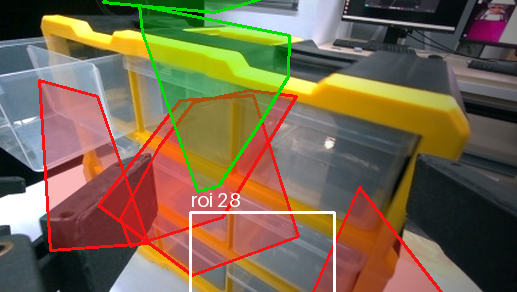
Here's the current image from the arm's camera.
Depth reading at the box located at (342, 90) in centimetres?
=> 14.0
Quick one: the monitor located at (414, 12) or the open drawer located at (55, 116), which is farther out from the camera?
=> monitor
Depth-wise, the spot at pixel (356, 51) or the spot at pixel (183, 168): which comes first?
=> spot at pixel (183, 168)
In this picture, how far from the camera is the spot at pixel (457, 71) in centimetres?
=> 113.9
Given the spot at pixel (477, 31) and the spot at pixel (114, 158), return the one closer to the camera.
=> spot at pixel (114, 158)
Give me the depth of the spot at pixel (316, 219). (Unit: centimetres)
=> 19.3
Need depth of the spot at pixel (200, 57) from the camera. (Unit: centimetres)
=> 19.1
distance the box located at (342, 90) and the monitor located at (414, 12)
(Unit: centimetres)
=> 162.4
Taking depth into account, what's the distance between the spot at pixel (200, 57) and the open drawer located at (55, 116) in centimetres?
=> 13.7
